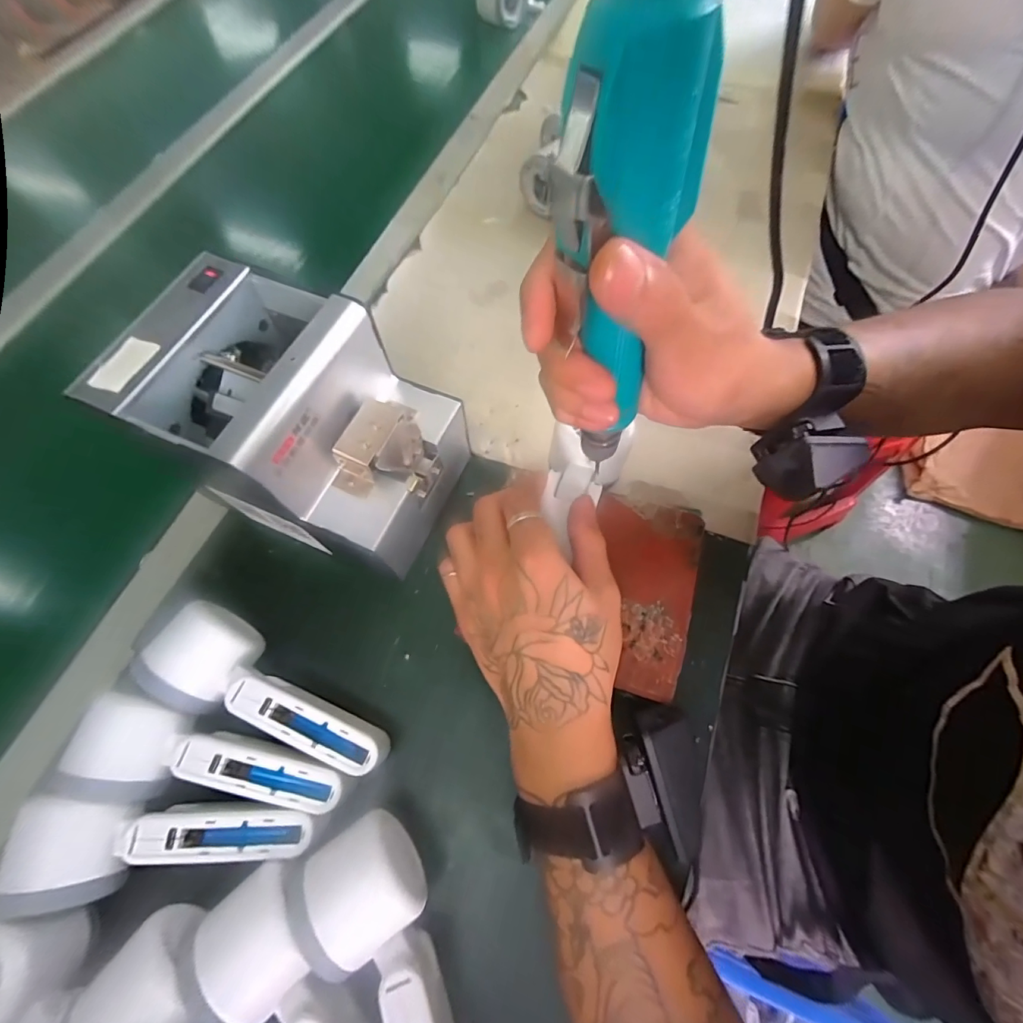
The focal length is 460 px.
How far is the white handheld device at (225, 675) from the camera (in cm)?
29.3
